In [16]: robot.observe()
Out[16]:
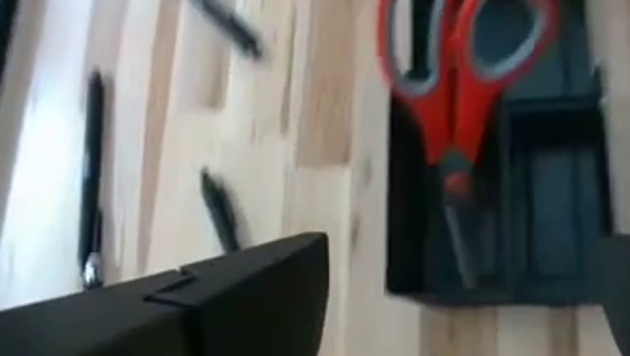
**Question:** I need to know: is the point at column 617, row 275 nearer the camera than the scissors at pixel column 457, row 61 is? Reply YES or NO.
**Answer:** YES

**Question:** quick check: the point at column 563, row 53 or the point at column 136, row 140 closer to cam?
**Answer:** point at column 563, row 53

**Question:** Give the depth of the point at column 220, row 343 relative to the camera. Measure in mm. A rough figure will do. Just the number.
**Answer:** 73

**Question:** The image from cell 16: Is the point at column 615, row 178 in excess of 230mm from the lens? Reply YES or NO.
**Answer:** YES

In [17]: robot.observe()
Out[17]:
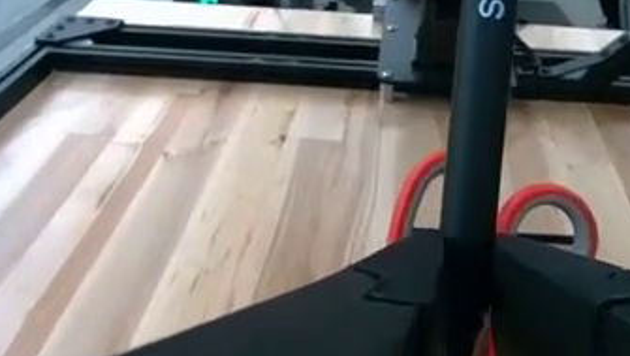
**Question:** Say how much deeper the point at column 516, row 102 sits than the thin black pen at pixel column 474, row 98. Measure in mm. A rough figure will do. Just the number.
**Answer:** 442

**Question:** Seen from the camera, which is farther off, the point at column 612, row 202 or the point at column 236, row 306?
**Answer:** point at column 612, row 202

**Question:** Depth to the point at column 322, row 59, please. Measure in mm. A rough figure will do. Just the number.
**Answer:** 578

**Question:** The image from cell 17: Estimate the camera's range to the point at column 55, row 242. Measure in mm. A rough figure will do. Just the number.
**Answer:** 412

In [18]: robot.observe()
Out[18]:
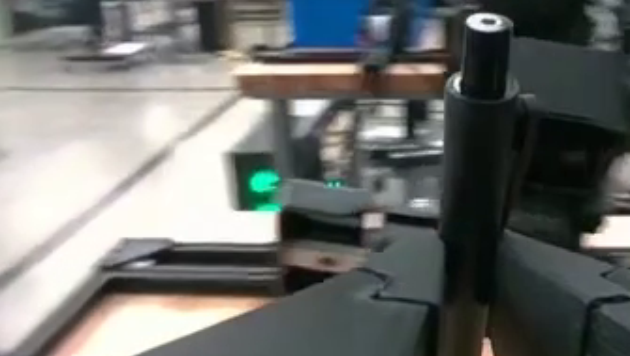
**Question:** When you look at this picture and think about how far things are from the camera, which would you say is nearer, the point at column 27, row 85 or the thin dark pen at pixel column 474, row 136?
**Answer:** thin dark pen at pixel column 474, row 136

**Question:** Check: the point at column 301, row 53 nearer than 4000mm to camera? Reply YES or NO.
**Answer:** YES

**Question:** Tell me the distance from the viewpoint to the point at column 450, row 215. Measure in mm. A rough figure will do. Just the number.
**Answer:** 93

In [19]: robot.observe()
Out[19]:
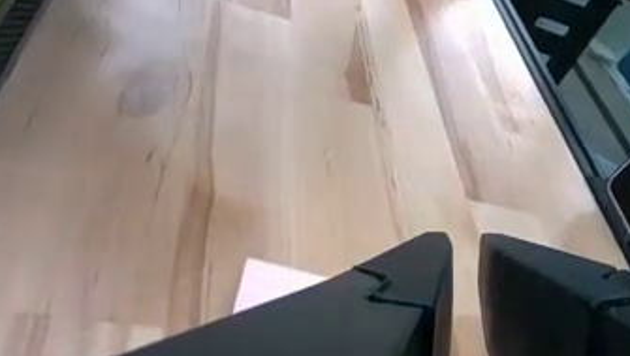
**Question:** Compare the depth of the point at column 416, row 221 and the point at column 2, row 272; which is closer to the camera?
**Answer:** point at column 2, row 272

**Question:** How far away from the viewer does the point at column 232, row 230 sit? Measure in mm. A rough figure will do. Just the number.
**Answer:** 236

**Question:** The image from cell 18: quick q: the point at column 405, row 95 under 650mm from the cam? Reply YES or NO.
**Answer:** NO

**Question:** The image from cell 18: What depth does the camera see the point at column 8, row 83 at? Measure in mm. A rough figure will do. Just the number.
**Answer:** 5303

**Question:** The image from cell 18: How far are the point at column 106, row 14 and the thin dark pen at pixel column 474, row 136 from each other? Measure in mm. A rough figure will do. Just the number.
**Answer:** 5998

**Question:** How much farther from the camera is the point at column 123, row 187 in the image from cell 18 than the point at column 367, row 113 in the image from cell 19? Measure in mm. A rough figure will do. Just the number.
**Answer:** 3001

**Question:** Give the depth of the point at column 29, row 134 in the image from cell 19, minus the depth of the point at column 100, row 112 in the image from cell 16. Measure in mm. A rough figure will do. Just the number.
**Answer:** -217

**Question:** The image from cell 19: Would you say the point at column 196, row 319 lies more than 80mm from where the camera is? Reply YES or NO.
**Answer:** YES

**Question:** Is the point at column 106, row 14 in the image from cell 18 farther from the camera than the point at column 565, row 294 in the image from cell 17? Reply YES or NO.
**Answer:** YES

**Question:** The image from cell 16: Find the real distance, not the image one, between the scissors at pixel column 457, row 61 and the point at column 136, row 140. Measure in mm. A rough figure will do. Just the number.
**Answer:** 259

